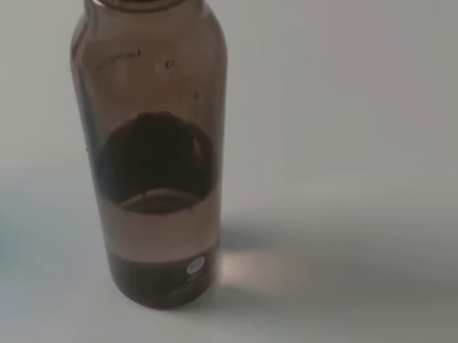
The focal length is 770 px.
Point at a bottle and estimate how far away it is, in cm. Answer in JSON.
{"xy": [152, 127], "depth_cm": 30.8}
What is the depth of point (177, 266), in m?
0.39
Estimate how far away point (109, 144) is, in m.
0.32
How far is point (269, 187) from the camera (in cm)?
46.9
